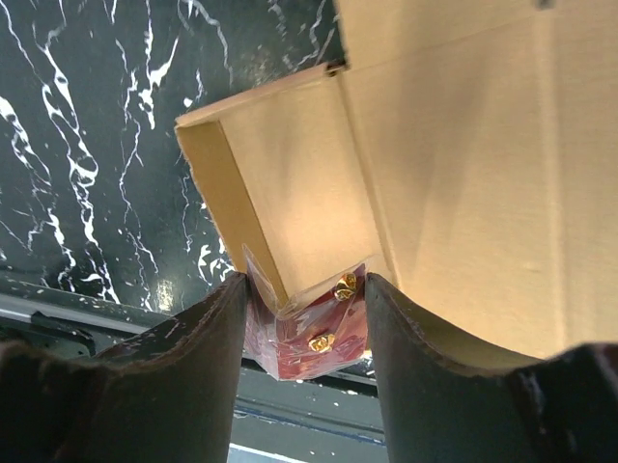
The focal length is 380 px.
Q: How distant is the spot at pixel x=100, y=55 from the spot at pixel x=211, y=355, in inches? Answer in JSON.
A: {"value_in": 10.0}
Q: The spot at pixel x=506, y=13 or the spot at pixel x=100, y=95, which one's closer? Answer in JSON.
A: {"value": "spot at pixel x=506, y=13"}
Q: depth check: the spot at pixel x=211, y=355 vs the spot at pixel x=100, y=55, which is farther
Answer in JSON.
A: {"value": "spot at pixel x=100, y=55"}
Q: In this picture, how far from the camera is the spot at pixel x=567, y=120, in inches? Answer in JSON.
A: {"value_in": 4.9}
